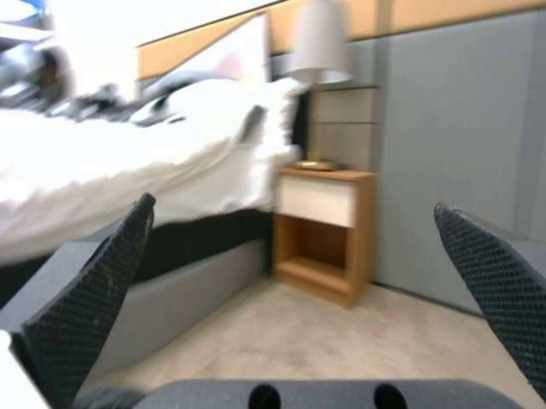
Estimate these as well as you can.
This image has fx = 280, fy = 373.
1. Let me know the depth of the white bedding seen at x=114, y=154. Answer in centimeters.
73.0
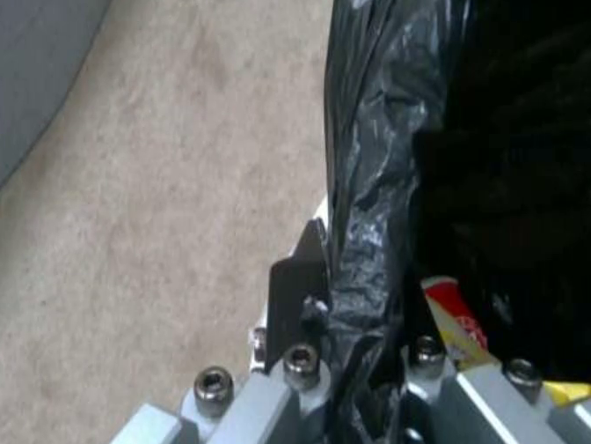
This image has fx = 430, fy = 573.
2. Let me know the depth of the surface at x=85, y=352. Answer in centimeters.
46.2
